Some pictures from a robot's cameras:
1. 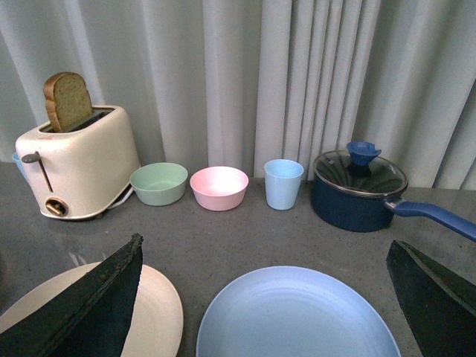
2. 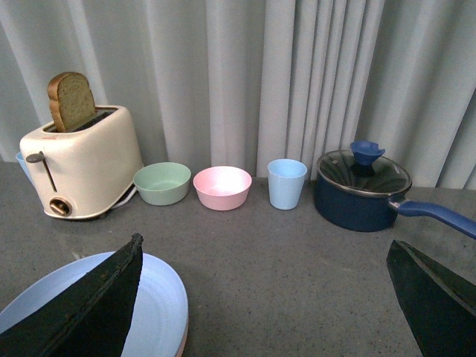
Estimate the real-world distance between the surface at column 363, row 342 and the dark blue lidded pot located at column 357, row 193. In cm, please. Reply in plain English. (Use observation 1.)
That's roughly 22.5 centimetres.
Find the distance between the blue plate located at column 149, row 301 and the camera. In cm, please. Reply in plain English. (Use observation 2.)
About 38.2 centimetres from the camera.
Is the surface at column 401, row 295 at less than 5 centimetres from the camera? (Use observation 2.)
No
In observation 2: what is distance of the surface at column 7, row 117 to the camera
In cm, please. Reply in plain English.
Maybe 70.4 centimetres.
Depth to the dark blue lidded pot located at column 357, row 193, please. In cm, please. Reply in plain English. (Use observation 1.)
Around 48.6 centimetres.
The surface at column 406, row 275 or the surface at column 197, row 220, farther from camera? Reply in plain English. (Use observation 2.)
The farther one is the surface at column 197, row 220.
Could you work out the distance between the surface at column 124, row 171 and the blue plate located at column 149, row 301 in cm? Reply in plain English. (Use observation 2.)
Somewhere around 30.3 centimetres.
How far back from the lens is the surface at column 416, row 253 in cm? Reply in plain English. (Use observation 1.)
The surface at column 416, row 253 sits about 8.9 centimetres away.
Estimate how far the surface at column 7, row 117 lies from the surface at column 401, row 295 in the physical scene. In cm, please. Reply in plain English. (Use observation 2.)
That's roughly 88.2 centimetres.
